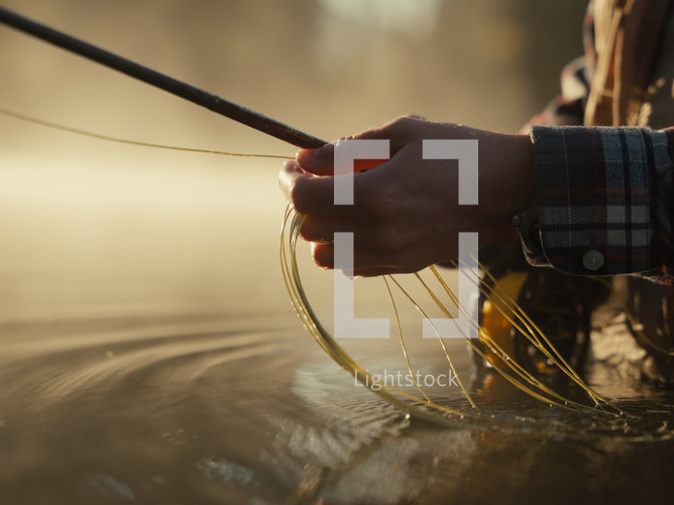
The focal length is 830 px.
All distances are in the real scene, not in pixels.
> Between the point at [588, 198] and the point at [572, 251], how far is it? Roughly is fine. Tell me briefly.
Roughly 4 centimeters.
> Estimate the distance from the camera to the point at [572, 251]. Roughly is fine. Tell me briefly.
Depth: 54 centimeters.
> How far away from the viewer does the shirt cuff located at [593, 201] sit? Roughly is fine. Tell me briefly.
About 54 centimeters from the camera.
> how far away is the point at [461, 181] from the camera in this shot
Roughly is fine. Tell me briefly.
Roughly 52 centimeters.
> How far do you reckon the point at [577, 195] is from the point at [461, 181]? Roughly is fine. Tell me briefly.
Approximately 8 centimeters.
